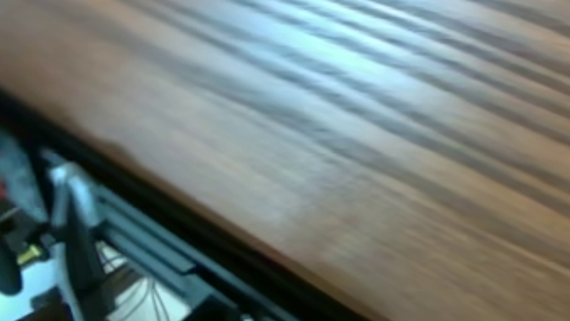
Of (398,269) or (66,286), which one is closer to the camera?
(398,269)

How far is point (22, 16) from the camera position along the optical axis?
1.021 feet

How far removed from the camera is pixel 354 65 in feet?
0.573

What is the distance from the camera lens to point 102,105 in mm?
306

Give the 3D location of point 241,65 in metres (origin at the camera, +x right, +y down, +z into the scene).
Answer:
(-0.016, -0.037, 0.212)

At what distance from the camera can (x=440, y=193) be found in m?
0.179

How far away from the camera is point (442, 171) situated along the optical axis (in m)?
0.173

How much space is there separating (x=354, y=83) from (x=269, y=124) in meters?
0.050

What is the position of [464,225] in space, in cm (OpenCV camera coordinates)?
(6.0, 2.2, 17.9)

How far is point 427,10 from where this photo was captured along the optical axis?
147 millimetres

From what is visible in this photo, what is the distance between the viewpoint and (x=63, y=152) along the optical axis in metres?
0.340

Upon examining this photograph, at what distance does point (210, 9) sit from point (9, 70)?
0.698ft

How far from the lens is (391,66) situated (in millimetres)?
165

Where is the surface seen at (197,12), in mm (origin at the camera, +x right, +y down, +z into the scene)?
(-33, -57, 213)

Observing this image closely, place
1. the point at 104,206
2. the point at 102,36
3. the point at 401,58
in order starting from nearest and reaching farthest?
the point at 401,58 < the point at 102,36 < the point at 104,206

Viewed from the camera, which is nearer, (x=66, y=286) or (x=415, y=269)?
(x=415, y=269)

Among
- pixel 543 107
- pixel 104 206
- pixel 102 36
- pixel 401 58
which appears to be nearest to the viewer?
pixel 543 107

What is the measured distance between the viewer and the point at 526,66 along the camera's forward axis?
0.446ft

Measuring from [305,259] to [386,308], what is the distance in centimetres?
4.4

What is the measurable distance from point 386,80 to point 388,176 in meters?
0.038

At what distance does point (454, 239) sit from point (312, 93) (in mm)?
71

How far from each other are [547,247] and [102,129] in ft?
0.806
